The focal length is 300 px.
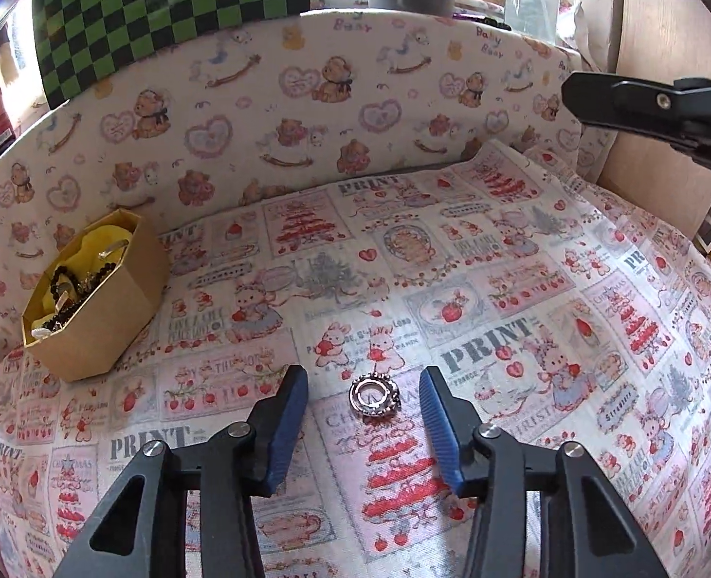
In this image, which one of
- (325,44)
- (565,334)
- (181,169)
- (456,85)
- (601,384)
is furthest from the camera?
(456,85)

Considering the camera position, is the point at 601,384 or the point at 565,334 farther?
the point at 565,334

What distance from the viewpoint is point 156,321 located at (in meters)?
0.148

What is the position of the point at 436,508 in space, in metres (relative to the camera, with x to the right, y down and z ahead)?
(0.031, 0.084, 0.089)

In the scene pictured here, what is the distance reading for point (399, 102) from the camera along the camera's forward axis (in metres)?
0.207

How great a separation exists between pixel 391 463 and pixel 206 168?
223 millimetres

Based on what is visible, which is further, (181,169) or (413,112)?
(413,112)

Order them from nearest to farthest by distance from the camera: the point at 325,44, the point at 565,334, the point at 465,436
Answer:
the point at 465,436 → the point at 565,334 → the point at 325,44

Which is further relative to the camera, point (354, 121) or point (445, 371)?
point (354, 121)

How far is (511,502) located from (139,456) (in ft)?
0.321

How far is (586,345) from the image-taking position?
12.7 cm

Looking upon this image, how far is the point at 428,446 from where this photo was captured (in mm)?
106

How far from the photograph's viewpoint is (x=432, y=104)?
21.7cm

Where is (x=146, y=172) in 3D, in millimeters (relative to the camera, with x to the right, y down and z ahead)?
(-156, -88, 171)

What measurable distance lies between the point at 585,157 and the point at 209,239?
19.22 inches

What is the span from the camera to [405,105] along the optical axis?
21.1 centimetres

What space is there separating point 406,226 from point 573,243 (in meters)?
0.133

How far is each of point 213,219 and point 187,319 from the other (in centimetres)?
10.1

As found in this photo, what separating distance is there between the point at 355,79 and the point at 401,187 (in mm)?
96

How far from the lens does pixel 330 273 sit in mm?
169

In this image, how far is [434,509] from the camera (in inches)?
3.48

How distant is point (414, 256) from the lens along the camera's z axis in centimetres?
17.5

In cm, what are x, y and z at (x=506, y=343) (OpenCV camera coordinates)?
(7.5, 2.7, 13.3)
